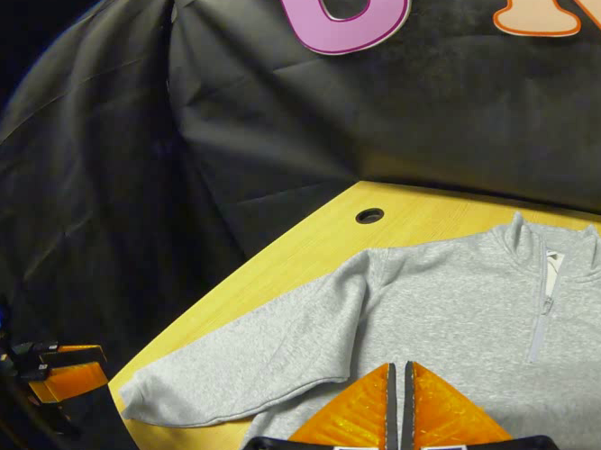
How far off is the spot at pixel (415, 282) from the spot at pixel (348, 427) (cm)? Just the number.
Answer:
31.1
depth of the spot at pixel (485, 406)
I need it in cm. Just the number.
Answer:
16.9
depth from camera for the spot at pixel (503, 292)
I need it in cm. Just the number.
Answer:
27.2
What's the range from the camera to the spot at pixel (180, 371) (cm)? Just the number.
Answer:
33.3
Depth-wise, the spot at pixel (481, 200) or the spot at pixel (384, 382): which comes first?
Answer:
spot at pixel (384, 382)
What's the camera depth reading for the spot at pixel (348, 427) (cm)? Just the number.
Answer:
7.4
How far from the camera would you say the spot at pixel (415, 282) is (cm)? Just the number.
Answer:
35.1
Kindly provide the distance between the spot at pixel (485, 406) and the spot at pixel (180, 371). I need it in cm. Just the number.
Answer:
37.3
